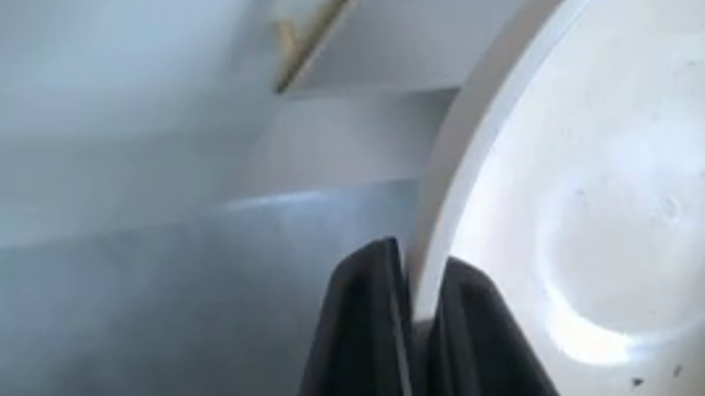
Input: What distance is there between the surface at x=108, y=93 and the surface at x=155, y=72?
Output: about 0.03 m
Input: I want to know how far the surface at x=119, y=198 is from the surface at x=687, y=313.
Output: about 0.60 m
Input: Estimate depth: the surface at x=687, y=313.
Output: about 0.16 m
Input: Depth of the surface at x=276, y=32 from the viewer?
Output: about 0.45 m
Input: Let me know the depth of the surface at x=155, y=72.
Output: about 0.46 m
